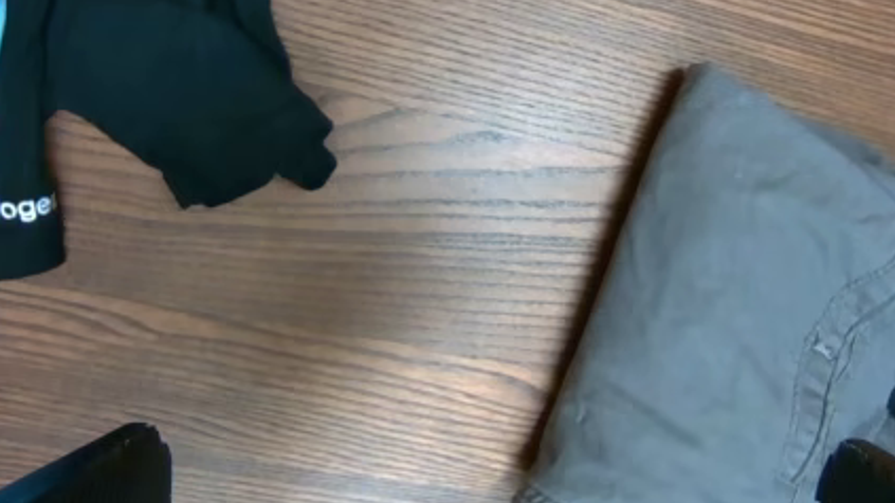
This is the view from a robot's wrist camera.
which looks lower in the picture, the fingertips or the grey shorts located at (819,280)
In the picture, the fingertips appear lower than the grey shorts located at (819,280).

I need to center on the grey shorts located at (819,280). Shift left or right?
Looks like right.

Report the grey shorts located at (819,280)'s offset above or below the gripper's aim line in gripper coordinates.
It's 4.7 inches down.

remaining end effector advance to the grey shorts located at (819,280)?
That'd be 9.8 inches.

